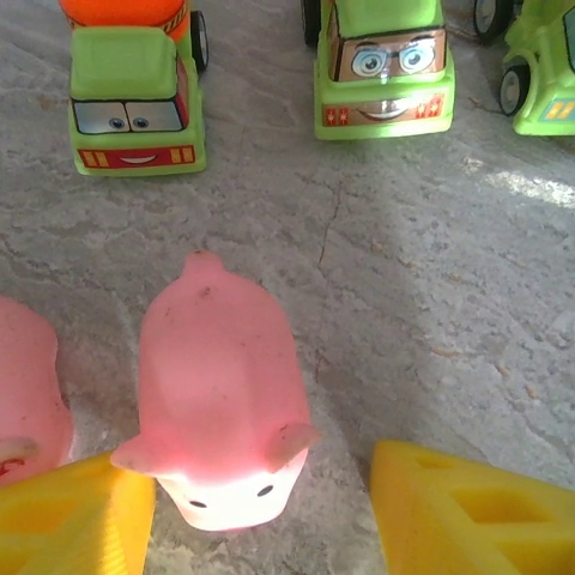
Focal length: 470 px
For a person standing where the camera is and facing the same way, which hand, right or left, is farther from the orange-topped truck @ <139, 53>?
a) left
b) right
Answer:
b)
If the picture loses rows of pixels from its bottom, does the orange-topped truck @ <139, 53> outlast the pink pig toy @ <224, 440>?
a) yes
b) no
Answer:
a)
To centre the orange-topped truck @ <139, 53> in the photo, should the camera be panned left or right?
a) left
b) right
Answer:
a)
